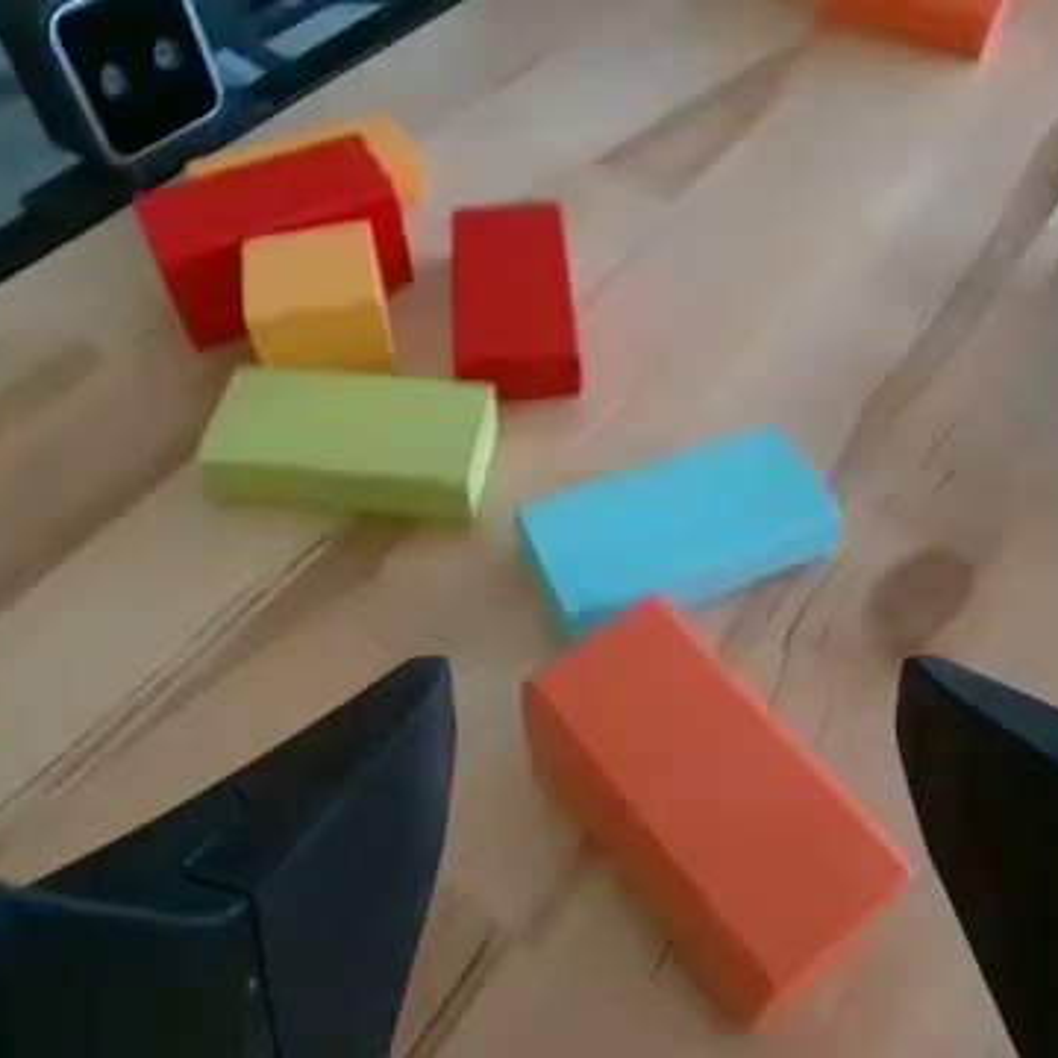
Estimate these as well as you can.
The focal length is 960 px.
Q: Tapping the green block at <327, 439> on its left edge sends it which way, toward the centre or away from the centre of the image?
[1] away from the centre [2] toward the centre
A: 2
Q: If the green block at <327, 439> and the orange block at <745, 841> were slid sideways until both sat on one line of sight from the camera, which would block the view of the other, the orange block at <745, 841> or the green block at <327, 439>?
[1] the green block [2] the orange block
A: 2
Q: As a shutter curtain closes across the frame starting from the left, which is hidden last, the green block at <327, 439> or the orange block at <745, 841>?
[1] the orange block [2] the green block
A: 1
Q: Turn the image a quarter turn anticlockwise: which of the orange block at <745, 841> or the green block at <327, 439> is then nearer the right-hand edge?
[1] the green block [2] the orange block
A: 2
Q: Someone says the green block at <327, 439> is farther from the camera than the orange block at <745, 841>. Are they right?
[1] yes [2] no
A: 1
